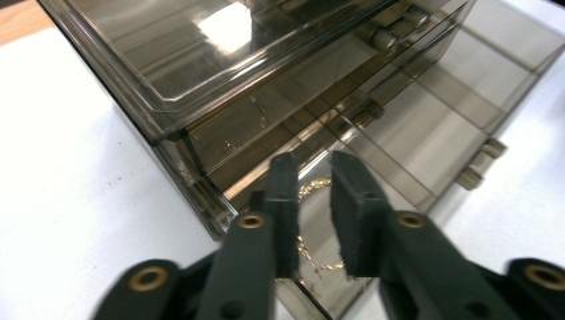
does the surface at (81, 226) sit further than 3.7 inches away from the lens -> Yes.
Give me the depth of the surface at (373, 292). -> 6.1 inches.
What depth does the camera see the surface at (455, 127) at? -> 8.4 inches.
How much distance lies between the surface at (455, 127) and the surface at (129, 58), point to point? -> 8.5 inches.
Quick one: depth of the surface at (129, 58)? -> 3.7 inches.
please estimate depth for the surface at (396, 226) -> 2.7 inches.
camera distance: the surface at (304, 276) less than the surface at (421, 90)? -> Yes.
